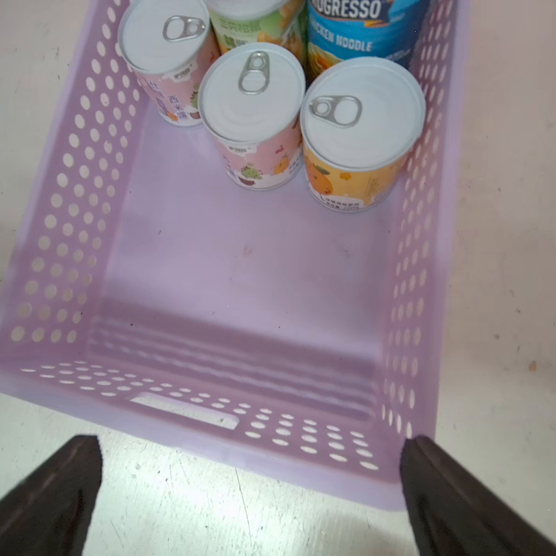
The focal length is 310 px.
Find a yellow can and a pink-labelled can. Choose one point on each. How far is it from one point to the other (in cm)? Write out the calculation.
Yellow can: pixel (365, 101), depth ≈ 20.4 cm
Pink-labelled can: pixel (254, 82), depth ≈ 22.1 cm
Offset in the image plane ≈ 7.6 cm
Depth offset = 22.1 - 20.4 = 1.7 cm
Straight-line distance = √(offset in the image plane² + depth offset²) = √(7.6² + 1.7²) = 7.8 cm
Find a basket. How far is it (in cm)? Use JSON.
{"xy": [223, 319], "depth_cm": 25.2}
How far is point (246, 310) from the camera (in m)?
0.250
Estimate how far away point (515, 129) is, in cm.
24.5
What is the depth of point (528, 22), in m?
0.260
